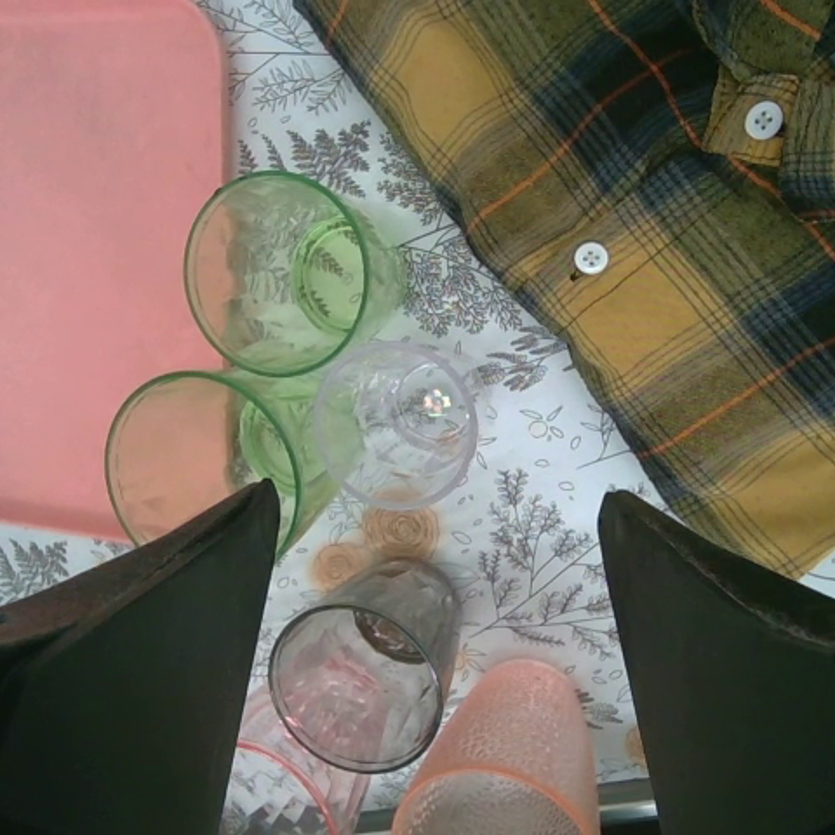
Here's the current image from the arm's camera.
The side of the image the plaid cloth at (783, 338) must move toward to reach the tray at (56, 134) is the left.
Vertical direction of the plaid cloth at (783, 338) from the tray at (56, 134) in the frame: down
